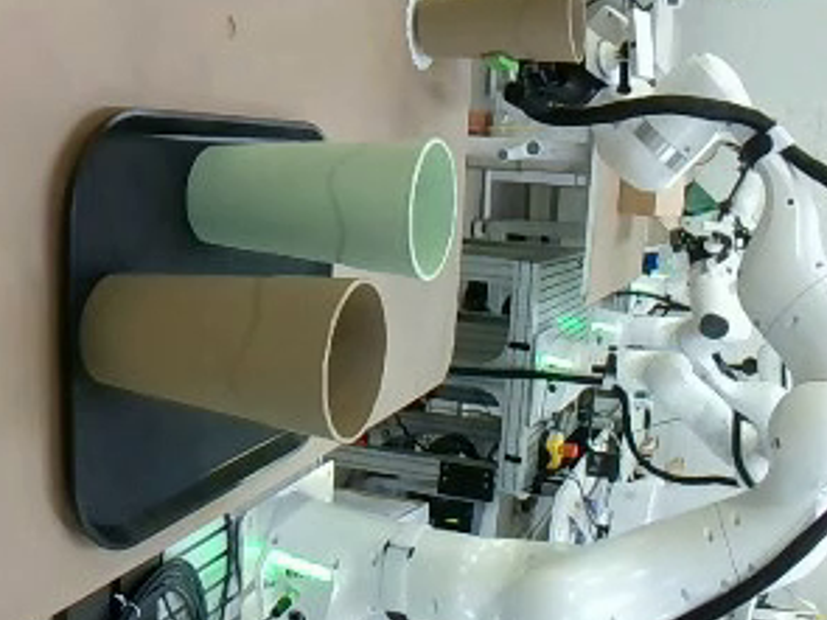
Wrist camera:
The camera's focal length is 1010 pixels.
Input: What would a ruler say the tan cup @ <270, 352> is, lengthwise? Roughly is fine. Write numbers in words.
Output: seven inches
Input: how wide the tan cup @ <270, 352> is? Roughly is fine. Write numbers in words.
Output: three inches
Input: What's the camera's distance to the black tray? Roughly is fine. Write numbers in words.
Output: twenty-five inches
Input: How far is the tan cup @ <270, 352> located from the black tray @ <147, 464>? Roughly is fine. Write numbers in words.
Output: seven inches
